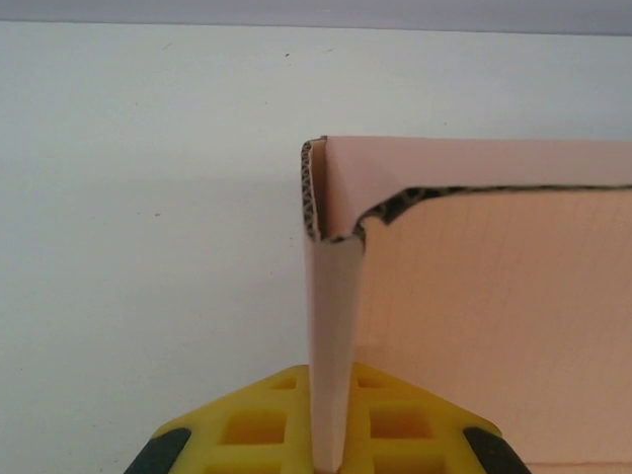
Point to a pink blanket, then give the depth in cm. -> Not visible.
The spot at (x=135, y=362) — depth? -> 20.7 cm.
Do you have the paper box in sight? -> Yep.
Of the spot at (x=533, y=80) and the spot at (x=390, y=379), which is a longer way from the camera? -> The spot at (x=533, y=80).
